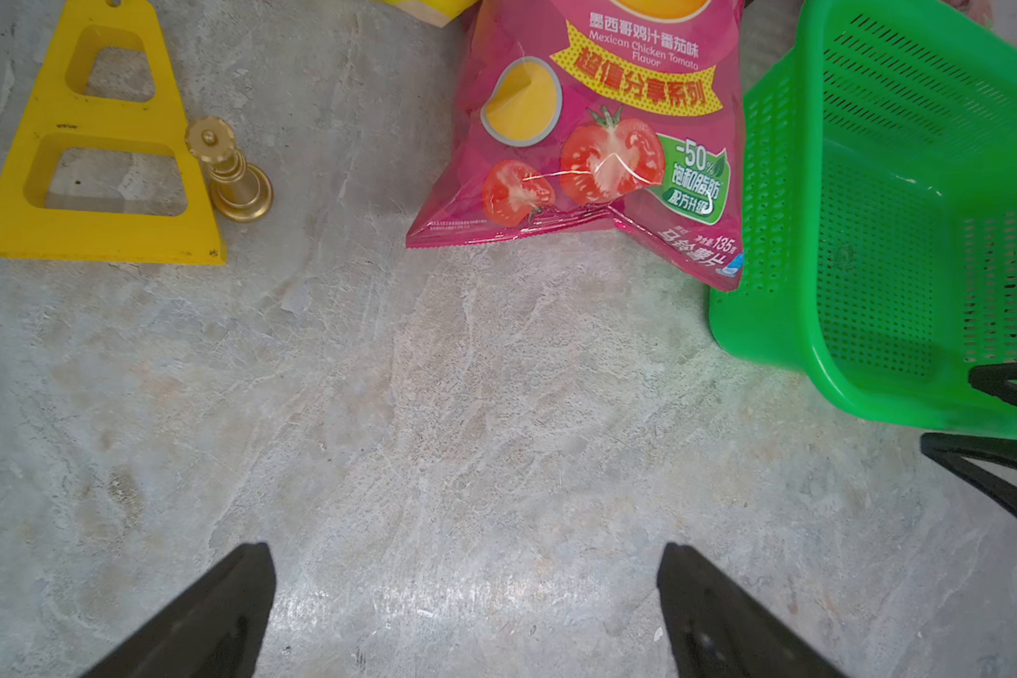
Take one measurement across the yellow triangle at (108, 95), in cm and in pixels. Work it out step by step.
Real size ≈ 12.3 cm
Endpoints: (103, 259), (111, 1)
Size in pixels = √((111 - 103)² + (259 - 1)²) = 258 px
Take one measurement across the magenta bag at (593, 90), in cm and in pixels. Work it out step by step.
Real size ≈ 15.7 cm
Endpoints: (460, 72), (742, 111)
Size in pixels = √((742 - 460)² + (111 - 72)²) = 285 px
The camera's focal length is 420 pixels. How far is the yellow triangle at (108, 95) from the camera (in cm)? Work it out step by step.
Distance = focal length × real size / size in pixels = 420 × 12.3 / 258 = 20.0 cm
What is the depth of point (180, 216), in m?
0.213
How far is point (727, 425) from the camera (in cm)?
32.9
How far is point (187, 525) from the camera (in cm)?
21.6
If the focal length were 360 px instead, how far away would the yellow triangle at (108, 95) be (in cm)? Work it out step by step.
Distance = focal length × real size / size in pixels = 360 × 12.3 / 258 = 17.2 cm
